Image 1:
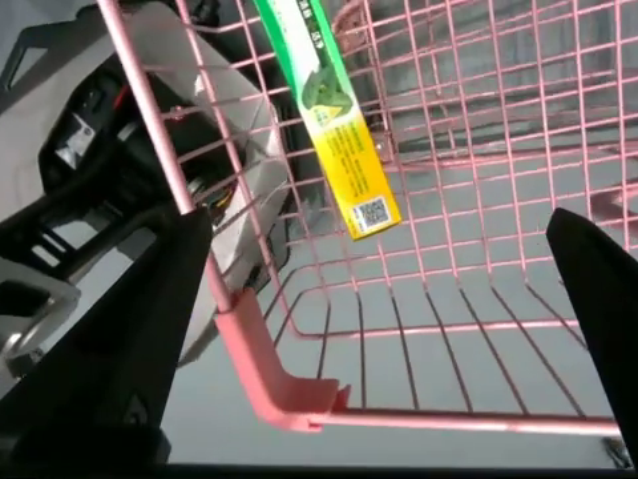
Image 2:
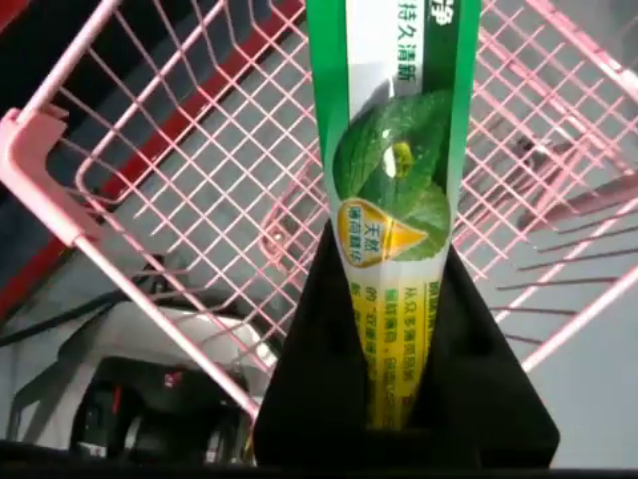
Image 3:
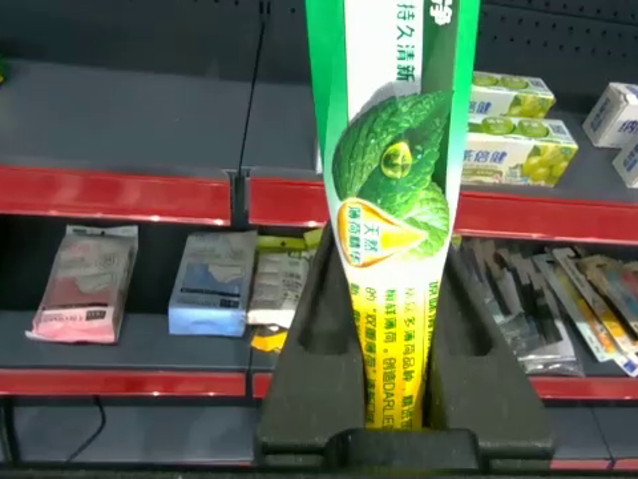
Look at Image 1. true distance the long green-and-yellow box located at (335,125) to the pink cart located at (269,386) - 15.0 centimetres
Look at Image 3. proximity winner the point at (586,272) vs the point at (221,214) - the point at (221,214)
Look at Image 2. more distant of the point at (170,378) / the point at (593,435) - the point at (593,435)
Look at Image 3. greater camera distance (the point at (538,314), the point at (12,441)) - the point at (12,441)
